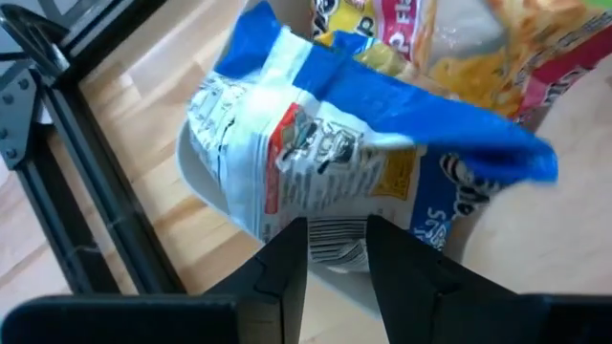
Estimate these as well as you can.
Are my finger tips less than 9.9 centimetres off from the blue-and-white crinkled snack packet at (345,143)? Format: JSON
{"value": true}

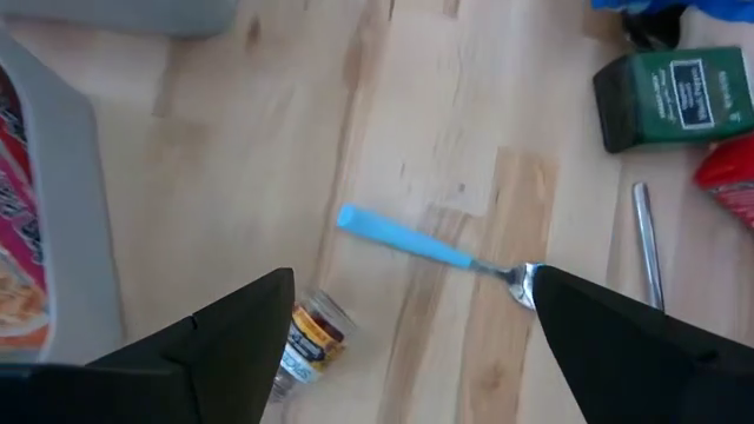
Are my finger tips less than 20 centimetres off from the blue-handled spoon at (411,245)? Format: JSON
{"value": true}

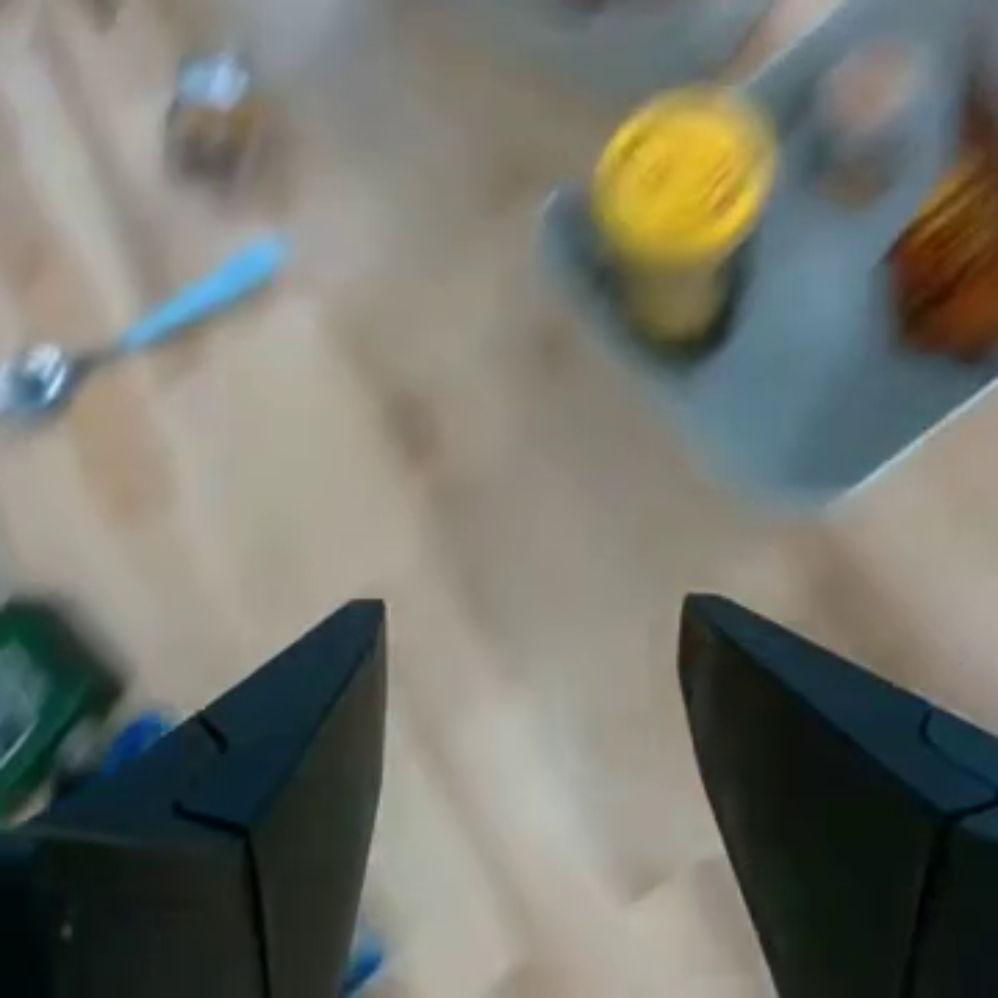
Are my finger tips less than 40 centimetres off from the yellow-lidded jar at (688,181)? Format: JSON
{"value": true}

